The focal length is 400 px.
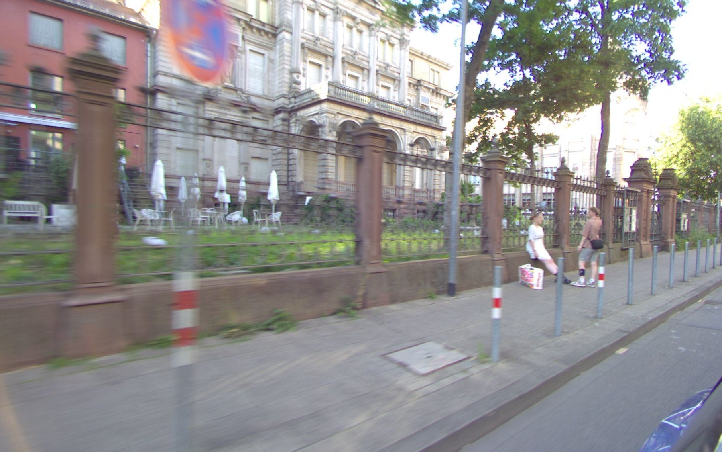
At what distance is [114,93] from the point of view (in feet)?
11.6

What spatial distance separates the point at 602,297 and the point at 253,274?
20.6ft

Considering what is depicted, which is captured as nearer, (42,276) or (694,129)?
(42,276)

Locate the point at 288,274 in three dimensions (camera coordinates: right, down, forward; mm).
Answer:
(-879, 566, 4810)

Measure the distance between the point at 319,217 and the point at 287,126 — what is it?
3.90ft

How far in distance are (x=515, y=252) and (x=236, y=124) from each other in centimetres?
646

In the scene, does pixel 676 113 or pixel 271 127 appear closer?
pixel 271 127

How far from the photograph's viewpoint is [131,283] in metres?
3.77

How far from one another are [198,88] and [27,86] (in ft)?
7.09

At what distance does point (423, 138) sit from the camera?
6595 mm

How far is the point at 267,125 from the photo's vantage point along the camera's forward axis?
4.68 m

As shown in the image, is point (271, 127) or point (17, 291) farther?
point (271, 127)

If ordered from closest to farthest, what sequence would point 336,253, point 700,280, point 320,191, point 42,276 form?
1. point 42,276
2. point 320,191
3. point 336,253
4. point 700,280

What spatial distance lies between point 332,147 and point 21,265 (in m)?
3.88

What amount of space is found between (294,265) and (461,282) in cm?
317

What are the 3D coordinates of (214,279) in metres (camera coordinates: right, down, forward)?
(-1.55, 0.54, 4.19)

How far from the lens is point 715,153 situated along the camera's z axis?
24099 millimetres

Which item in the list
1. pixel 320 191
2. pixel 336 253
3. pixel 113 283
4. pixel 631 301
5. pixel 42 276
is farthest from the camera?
pixel 631 301

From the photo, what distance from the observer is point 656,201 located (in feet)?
54.7

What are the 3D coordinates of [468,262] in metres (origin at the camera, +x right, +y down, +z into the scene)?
(1.95, 0.65, 7.28)

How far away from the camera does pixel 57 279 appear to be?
339 cm

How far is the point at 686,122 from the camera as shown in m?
24.8

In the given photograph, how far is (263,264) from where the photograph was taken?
4.67 metres
